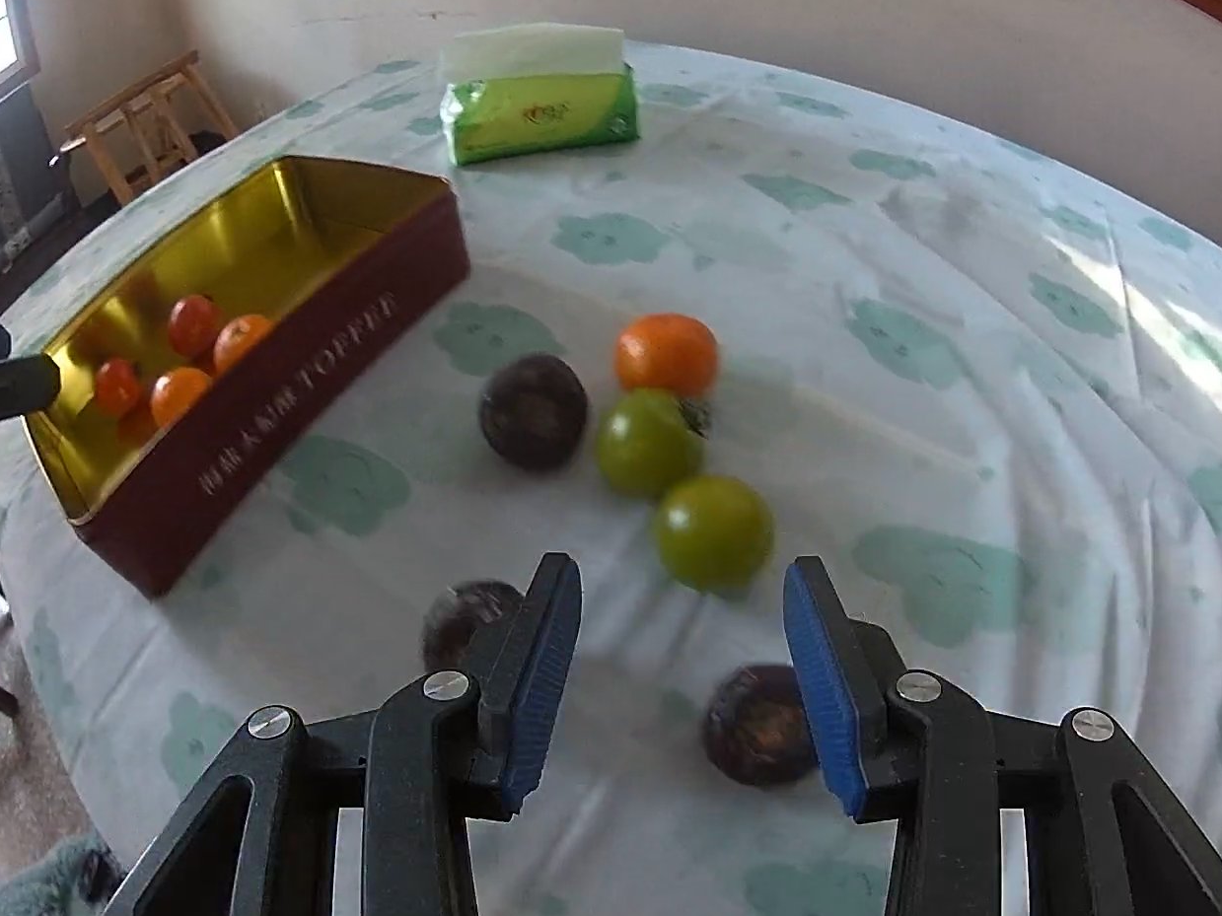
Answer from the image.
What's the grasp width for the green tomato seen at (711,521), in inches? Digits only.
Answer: 1.4
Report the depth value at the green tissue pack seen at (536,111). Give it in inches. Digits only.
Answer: 14.4
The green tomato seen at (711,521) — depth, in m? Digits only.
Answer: 0.171
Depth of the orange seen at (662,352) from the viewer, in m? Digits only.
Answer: 0.220
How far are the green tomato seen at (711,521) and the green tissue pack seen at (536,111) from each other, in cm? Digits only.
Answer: 32.3
